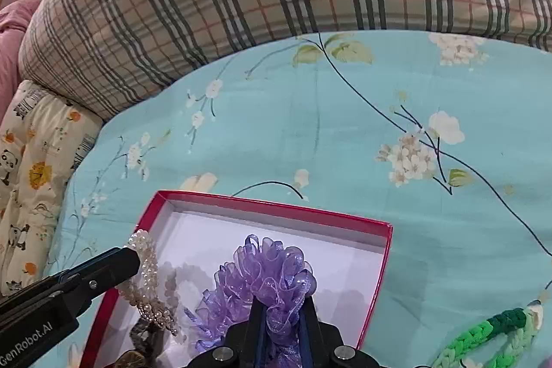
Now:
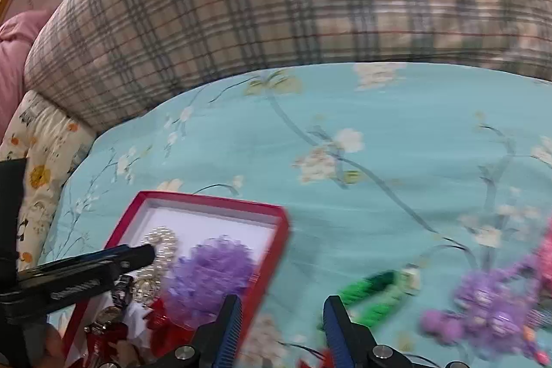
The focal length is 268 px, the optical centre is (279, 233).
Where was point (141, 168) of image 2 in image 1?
[158, 159]
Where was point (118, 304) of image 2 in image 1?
[140, 348]
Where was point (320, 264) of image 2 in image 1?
[430, 301]
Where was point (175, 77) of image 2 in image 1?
[196, 46]
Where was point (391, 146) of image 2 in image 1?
[497, 140]
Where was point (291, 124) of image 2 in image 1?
[366, 101]
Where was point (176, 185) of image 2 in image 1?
[208, 182]
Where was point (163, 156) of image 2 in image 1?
[187, 143]
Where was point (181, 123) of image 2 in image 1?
[208, 100]
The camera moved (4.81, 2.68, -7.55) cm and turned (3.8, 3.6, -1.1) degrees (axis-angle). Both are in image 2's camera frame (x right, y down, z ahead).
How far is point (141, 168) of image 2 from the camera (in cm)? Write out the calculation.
Same point in image 1: (158, 159)
Lens distortion: too large to triangulate
Depth ≈ 35.0 cm
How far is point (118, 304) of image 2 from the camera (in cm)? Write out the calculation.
Same point in image 1: (140, 348)
Lens distortion: too large to triangulate
Depth ≈ 24.4 cm
